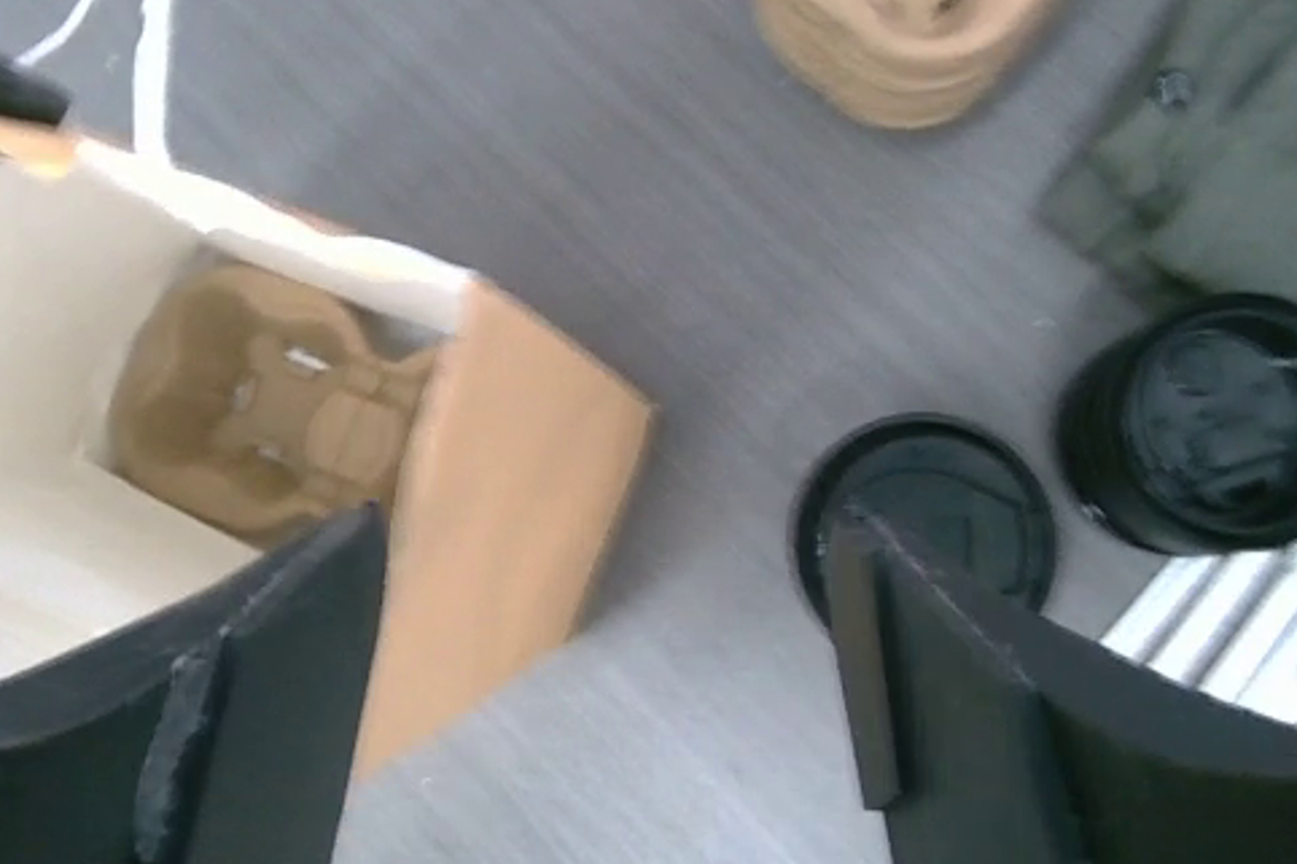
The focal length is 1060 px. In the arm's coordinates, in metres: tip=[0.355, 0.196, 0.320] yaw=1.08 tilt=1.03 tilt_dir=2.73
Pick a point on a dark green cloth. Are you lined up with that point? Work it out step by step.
Dark green cloth: pixel (1292, 144)
Where the gripper would land if lowered straight down: (709, 564)
Gap right in the picture ≈ 0.225 m
Gap up in the picture ≈ 0.160 m
Picture right, in the arm's axes = (cos(yaw), sin(yaw)) = (cos(1.08), sin(1.08)) = (0.471, 0.882)
Picture up, in the arm's axes = (-sin(yaw), cos(yaw)) = (-0.882, 0.471)
Move = gap right × picture right + gap up × picture up = 0.225 × (0.471, 0.882) + 0.160 × (-0.882, 0.471) = (-0.035, 0.274) m
Goal = tip + move = (0.355, 0.196) + (-0.035, 0.274) = (0.320, 0.470) m
Length of the move = √((-0.035)² + 0.274²) = 0.276 m
Lined up (within 0.02 m)? 0.276 ≥ 0.02, so no
